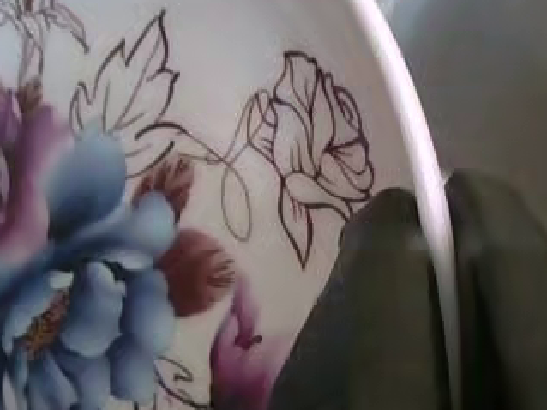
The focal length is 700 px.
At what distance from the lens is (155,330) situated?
0.414 feet

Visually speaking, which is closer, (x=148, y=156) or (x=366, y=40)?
(x=366, y=40)

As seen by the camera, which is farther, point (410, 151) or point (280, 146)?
point (280, 146)

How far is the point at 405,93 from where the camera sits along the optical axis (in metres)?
0.08

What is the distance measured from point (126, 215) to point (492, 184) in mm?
75

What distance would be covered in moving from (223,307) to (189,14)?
5.3cm

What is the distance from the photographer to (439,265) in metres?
0.08

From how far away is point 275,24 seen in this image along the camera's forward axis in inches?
4.54

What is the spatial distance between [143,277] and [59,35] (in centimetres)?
5.5

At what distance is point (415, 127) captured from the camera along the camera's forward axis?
0.275ft

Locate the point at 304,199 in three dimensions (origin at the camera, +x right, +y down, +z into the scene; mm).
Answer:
(5, -1, 113)

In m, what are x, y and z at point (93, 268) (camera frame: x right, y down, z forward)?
(-0.033, 0.011, 0.135)

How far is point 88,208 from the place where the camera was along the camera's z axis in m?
0.14

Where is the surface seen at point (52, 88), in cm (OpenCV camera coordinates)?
(-4.4, -2.4, 14.8)

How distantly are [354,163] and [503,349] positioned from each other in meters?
0.05

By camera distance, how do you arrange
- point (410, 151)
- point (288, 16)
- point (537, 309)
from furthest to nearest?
point (288, 16) → point (410, 151) → point (537, 309)

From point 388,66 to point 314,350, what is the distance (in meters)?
0.04

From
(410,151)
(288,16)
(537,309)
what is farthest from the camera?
(288,16)

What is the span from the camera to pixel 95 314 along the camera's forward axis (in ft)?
0.44

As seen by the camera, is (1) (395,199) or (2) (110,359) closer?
(1) (395,199)

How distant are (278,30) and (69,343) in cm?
6.9

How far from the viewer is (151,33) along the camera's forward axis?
0.14 meters

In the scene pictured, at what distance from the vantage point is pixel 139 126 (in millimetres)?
135
